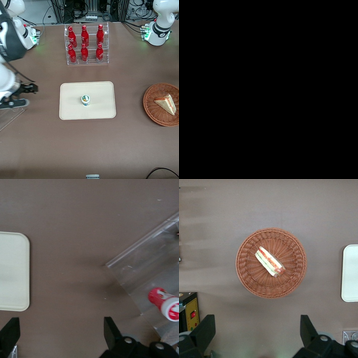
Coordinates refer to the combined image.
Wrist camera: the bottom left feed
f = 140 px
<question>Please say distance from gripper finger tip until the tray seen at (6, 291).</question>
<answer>397 mm</answer>
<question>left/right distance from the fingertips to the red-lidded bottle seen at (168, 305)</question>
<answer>230 mm to the right</answer>
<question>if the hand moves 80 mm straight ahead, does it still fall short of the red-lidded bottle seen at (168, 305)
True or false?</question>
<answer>true</answer>
